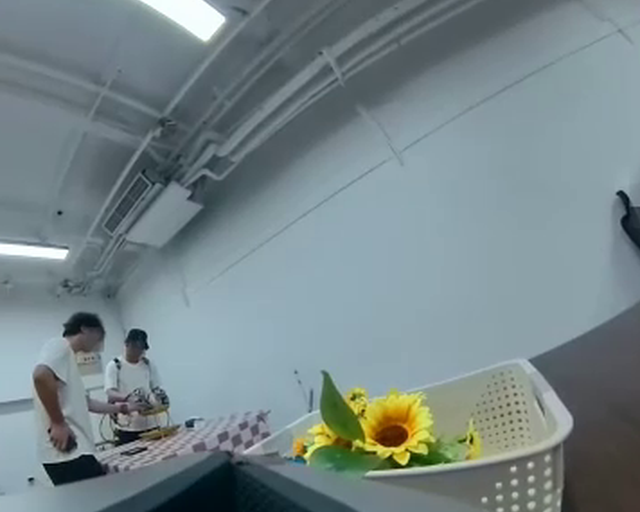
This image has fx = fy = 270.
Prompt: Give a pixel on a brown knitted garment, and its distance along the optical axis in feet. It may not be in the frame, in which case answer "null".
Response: null

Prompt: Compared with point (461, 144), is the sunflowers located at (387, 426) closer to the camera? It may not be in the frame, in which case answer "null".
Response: yep

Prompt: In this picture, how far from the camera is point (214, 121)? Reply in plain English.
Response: It's 7.3 ft away.

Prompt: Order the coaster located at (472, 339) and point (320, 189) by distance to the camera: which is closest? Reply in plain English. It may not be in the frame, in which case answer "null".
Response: null

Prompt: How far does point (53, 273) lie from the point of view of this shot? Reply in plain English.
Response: The depth is 8.3 ft.

